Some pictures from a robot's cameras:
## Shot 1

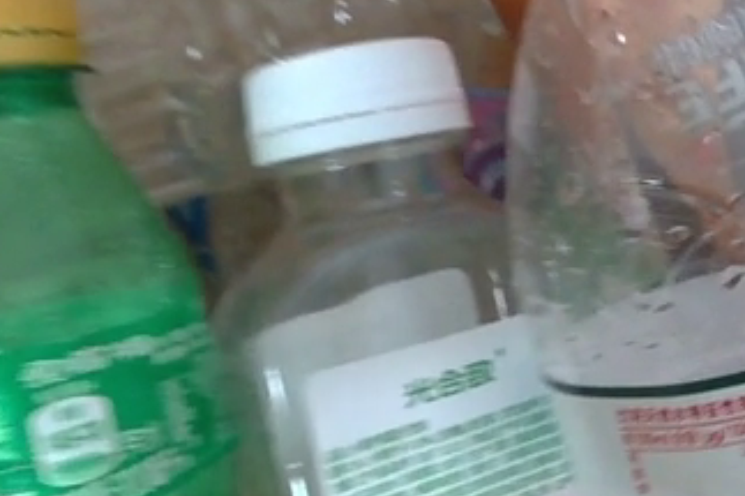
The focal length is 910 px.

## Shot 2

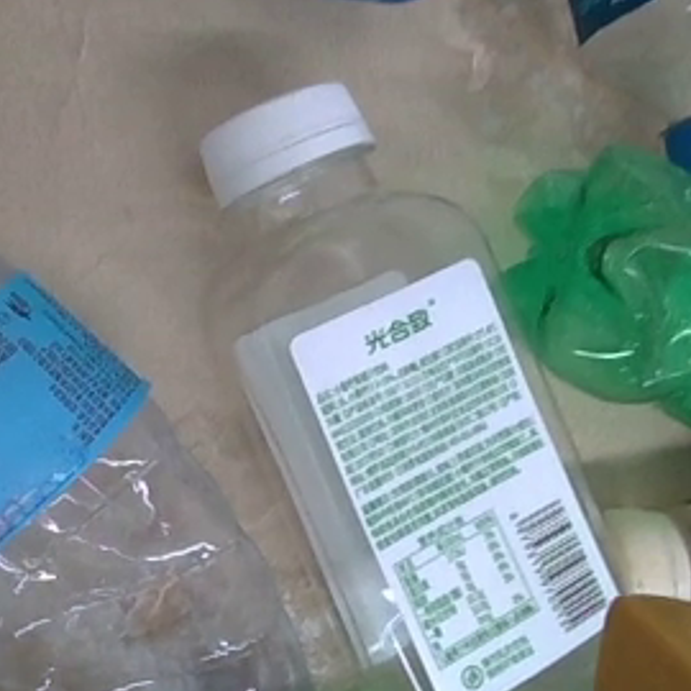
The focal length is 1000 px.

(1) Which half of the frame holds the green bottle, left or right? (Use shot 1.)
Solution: left
